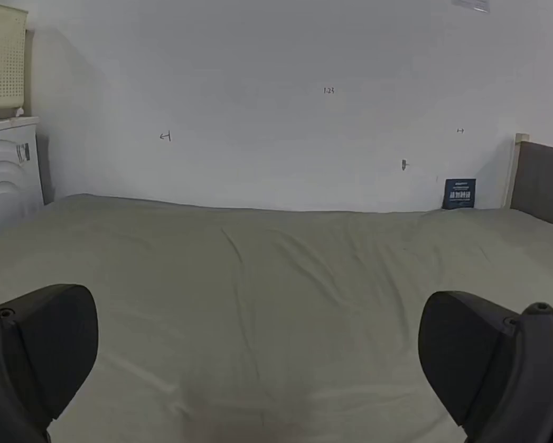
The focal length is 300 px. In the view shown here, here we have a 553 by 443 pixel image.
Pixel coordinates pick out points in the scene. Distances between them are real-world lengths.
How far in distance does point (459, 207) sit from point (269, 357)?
45.69 inches

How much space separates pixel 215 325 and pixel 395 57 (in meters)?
1.110

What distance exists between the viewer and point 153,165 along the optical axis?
114.4cm

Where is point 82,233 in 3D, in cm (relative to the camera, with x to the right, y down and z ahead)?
(-58.7, 6.4, 80.0)

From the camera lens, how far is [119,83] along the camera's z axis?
1.014m

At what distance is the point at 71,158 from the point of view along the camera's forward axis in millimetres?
1129

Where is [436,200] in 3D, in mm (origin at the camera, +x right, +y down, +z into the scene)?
(712, -63, 1224)

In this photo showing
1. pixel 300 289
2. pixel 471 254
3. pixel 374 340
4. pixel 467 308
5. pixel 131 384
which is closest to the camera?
pixel 467 308

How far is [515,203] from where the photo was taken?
1.098m

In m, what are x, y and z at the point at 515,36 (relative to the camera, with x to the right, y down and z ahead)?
(1.176, -0.786, 0.936)

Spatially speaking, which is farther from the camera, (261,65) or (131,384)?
(261,65)

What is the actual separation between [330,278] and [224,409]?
16.09 inches

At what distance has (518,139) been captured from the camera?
1064mm

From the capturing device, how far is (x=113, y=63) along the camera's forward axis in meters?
0.981

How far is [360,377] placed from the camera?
0.441 meters

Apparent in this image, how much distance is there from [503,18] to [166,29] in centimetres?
153.7

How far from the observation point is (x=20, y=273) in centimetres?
55.1

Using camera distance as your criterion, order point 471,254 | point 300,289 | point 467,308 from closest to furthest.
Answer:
point 467,308
point 300,289
point 471,254

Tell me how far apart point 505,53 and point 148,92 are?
161.6 cm

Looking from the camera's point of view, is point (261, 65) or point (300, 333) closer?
point (300, 333)

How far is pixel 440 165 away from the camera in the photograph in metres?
1.165

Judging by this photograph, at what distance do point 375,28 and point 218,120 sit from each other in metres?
0.723

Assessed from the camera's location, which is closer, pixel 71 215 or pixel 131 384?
pixel 131 384
